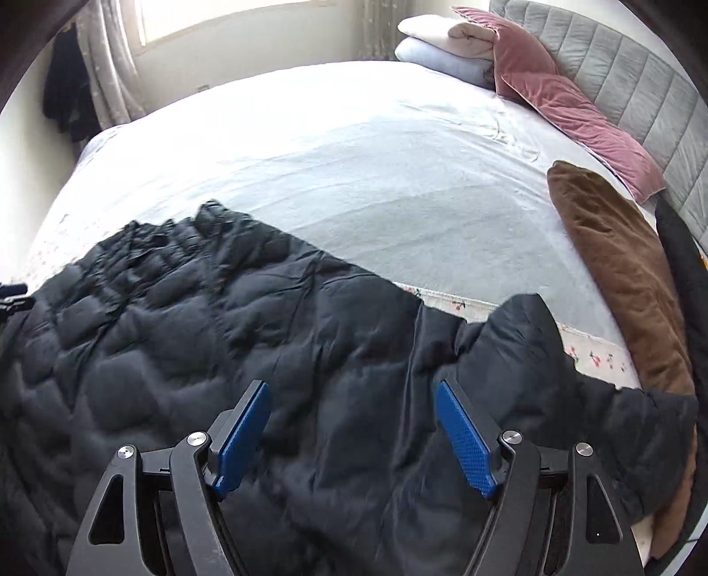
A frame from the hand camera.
[request] distance from camera to point (453, 187) (cm)?
[reply] 29.4 centimetres
[request] What's the z-distance of point (381, 360) from the camera (cm)?
[reply] 16.7 centimetres
[request] Point (436, 89) closer than point (405, 346)? Answer yes or no.
[reply] no
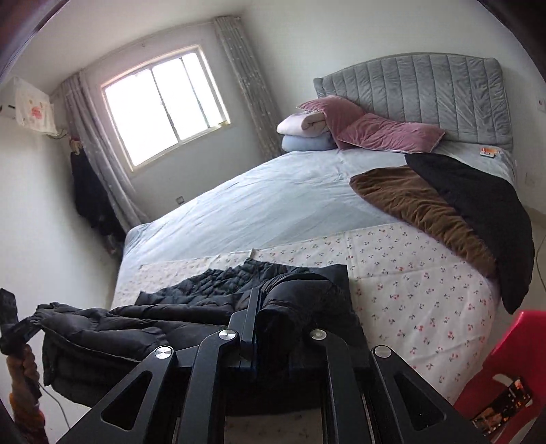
[request] distance from camera to the pale blue sheet at (273, 205) (cm)?
[reply] 88.5 centimetres
[request] What's the z-distance of the pink cover at (358, 130) from the camera (cm)?
[reply] 121.2 centimetres
[request] The grey headboard at (427, 92) closer than point (185, 142)? Answer yes or no.
[reply] yes
